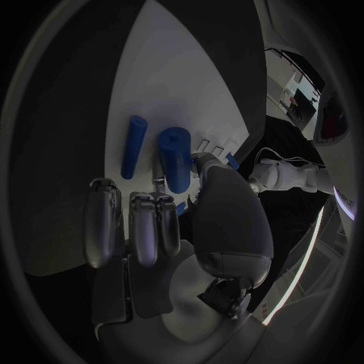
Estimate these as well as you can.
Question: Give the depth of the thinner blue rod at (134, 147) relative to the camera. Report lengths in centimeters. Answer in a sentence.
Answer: In camera coordinates, the thinner blue rod at (134, 147) has a depth of 7.9 centimeters.

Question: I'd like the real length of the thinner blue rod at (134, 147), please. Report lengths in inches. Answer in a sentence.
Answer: The physical length of the thinner blue rod at (134, 147) comes to roughly 2.0 inches.

